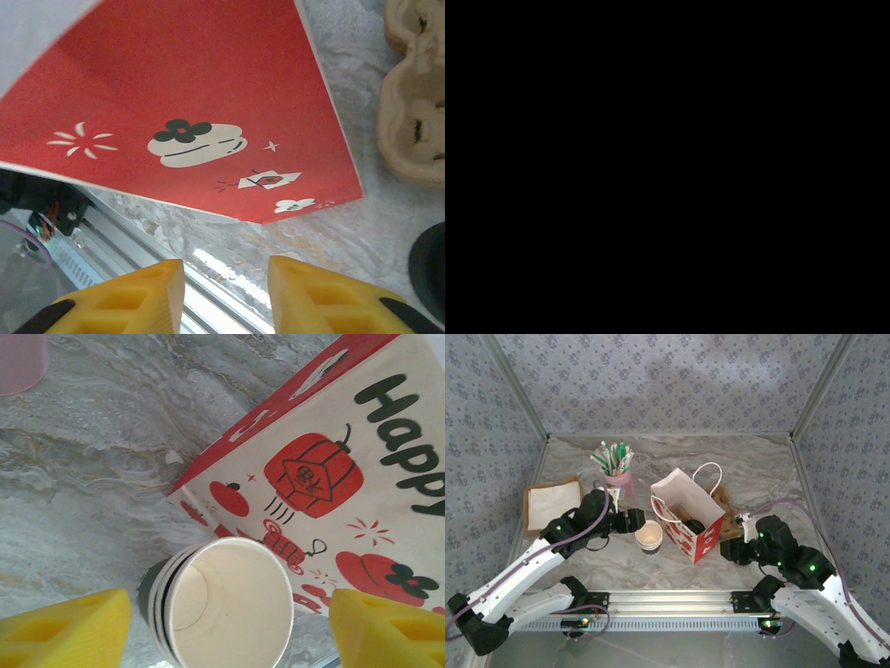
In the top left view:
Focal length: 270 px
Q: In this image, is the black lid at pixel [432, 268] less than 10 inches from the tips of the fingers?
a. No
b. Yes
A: b
